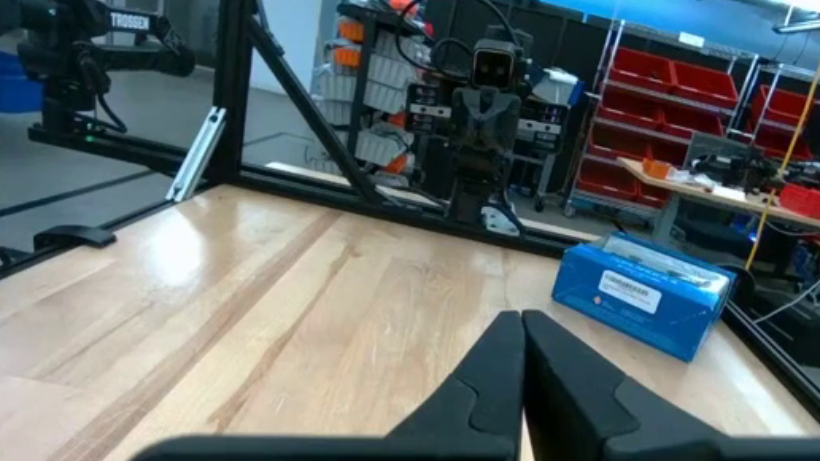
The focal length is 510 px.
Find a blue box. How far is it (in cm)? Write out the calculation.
Location: (641, 286)
Endpoints: (562, 258), (714, 319)
Apparent span = √((714 − 562)² + (319 − 258)²) = 164 px
Physical span ≈ 16.7 cm
Depth = focal length × physical span / apparent span = 510 × 16.7 / 164 = 51.9 cm
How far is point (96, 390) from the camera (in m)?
0.311
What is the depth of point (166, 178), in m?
0.746
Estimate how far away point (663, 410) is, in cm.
6.3
